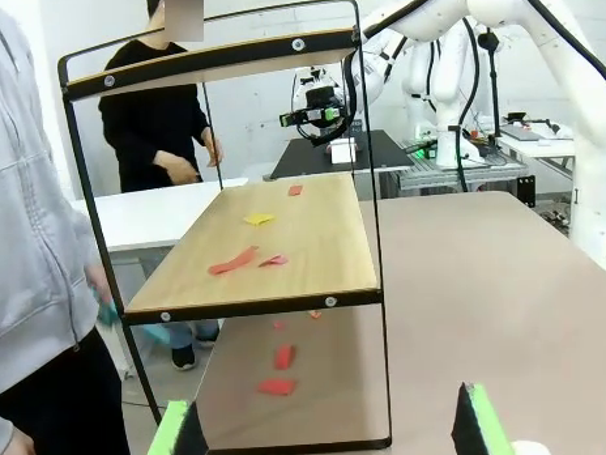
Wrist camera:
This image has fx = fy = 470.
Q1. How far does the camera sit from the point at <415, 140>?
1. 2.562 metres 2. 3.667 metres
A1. 1

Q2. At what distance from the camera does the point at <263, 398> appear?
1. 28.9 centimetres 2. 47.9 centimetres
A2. 2

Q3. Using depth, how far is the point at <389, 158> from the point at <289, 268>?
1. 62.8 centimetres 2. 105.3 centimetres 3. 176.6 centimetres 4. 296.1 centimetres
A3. 3

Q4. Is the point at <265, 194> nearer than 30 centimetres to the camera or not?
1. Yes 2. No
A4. 2

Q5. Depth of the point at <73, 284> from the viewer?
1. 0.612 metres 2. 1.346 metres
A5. 1

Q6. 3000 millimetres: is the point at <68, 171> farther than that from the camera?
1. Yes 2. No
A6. 2

